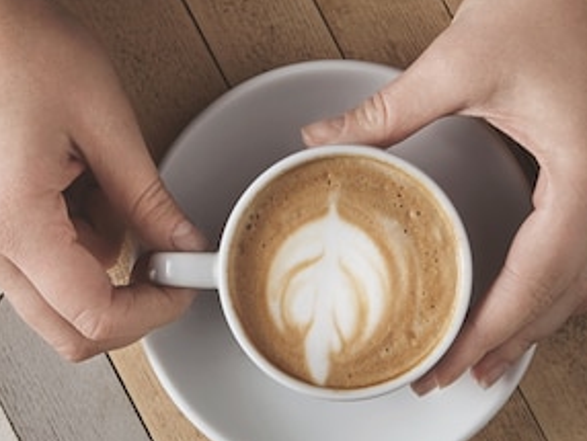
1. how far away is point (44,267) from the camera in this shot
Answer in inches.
25.9 inches.
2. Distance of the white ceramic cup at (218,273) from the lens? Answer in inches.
26.2 inches.
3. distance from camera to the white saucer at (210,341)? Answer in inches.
28.3 inches.
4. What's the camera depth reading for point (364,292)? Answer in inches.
26.5 inches.
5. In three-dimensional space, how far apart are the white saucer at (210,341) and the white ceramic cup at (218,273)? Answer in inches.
2.4 inches.
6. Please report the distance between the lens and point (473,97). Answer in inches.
26.2 inches.
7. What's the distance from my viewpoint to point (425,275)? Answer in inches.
26.5 inches.
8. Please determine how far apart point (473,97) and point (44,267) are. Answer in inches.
6.2 inches.
